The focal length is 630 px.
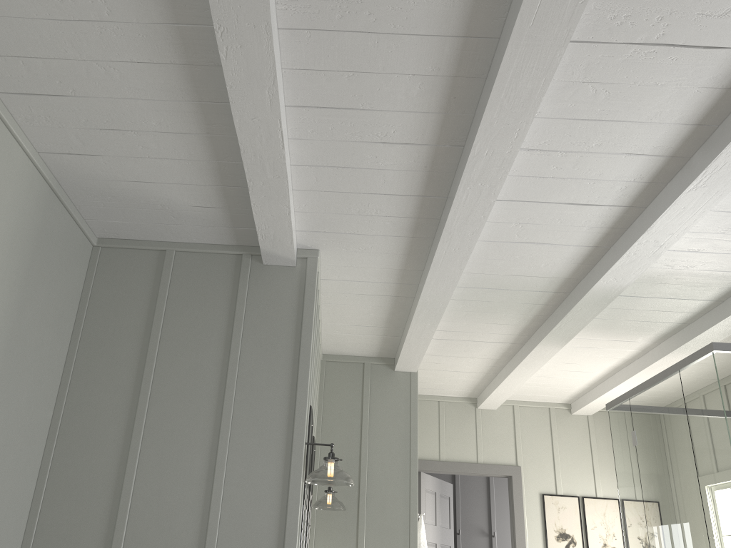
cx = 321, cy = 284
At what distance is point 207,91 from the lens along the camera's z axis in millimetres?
2224

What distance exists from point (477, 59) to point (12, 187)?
5.92 ft

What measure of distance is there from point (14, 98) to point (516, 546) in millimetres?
4937

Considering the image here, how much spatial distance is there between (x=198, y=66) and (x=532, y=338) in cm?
298

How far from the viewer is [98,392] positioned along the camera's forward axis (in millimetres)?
2986

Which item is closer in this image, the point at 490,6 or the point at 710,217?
the point at 490,6

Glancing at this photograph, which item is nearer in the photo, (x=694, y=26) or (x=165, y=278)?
(x=694, y=26)

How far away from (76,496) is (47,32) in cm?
192

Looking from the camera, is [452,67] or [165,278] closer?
[452,67]

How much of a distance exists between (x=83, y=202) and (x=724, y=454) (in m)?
3.15

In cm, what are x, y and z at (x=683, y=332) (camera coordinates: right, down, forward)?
(226, 30, 393)

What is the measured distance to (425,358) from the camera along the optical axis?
4.82 metres

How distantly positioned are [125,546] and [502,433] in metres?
3.85

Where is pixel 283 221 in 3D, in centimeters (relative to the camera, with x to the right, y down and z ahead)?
(-17, -28, 284)

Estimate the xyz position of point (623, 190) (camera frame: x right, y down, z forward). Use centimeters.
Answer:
(125, -39, 261)

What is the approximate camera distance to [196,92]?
87.8 inches

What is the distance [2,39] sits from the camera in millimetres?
2055

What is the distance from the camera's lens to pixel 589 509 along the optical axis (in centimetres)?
537

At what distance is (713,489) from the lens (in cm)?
289

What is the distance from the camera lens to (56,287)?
2.91 m

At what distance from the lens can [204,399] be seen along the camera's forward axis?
2.97 m

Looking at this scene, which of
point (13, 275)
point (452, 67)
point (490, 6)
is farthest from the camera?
point (13, 275)

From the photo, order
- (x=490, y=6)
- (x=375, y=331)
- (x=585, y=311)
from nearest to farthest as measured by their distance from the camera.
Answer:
(x=490, y=6) → (x=585, y=311) → (x=375, y=331)
